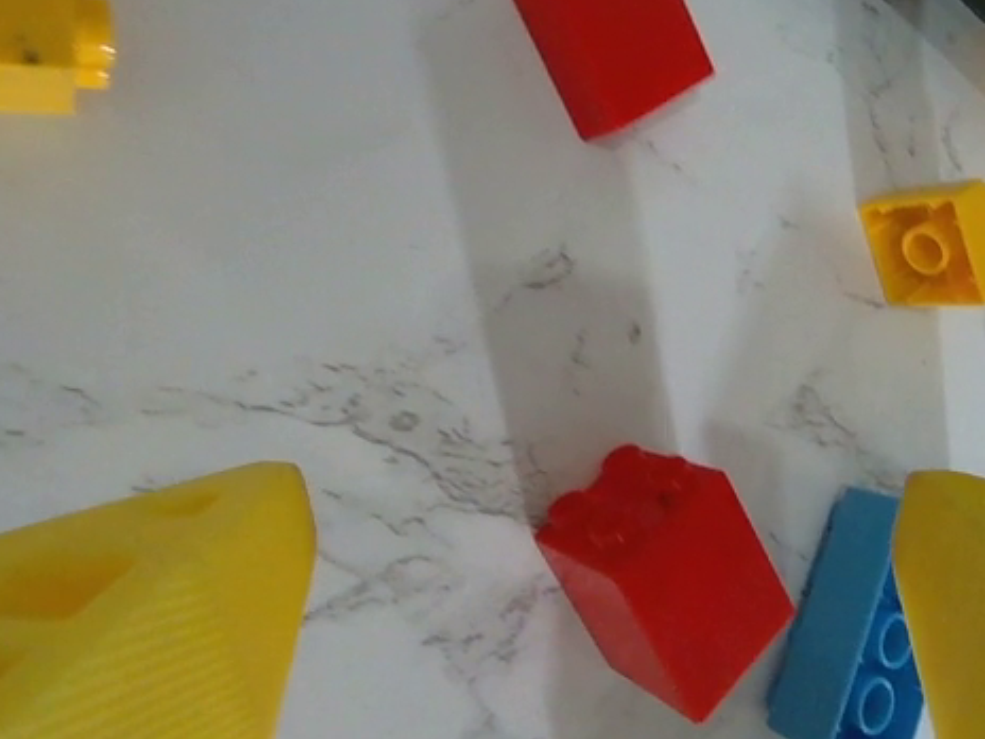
(1) Needed: the hand-frame displacement taking the fingertips to the yellow lego at 15,30.
A. left 3.0 in, down 1.8 in and forward 1.4 in
B. left 3.0 in, up 1.8 in and forward 1.4 in
C. right 3.0 in, up 1.8 in and forward 1.4 in
D. right 3.0 in, down 1.8 in and forward 1.4 in
Solution: B.
(2) Needed: the hand-frame displacement taking the fingertips to the red lego at 652,551.
A. right 0.4 in, up 2.1 in and forward 1.6 in
B. right 0.4 in, down 2.1 in and forward 1.6 in
Solution: B.
(3) Needed: the hand-frame displacement taking the fingertips to the blue plastic brick at 845,699.
A. left 2.2 in, up 4.5 in and forward 1.9 in
B. right 2.2 in, up 4.5 in and forward 1.9 in
C. left 2.2 in, down 4.5 in and forward 1.9 in
D. right 2.2 in, down 4.5 in and forward 1.9 in
Solution: D.
